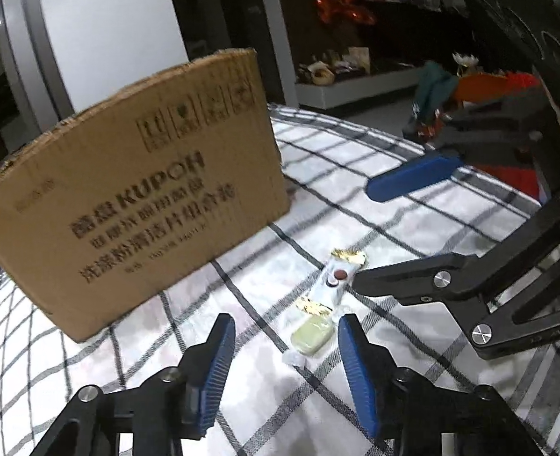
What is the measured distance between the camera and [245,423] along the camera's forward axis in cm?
13.1

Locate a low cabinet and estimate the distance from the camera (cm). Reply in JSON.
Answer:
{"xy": [354, 83], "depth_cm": 216.6}

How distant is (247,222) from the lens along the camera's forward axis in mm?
240

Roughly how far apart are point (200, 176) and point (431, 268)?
0.516 feet

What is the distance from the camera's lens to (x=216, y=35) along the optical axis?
2.895 metres

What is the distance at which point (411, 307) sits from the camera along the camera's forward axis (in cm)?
16.6

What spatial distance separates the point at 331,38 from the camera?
218.7 centimetres

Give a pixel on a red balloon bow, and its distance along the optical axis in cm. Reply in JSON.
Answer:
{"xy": [343, 9], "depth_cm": 197.5}

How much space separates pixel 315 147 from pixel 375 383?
334 millimetres

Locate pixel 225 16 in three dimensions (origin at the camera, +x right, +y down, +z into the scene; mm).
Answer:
(-657, -2527, 2696)

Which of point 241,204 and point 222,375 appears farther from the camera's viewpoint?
point 241,204

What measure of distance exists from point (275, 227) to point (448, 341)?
0.169 meters

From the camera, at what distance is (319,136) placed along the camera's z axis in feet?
1.304

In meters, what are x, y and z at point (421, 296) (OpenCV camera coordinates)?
(0.056, 0.026, 0.101)

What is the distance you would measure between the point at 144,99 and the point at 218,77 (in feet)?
0.166

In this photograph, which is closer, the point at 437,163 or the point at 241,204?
the point at 437,163

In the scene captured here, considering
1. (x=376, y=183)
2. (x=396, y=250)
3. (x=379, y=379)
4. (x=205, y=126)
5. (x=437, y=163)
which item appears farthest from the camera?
(x=396, y=250)

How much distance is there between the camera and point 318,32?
212.1 centimetres

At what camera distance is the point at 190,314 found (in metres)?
0.199
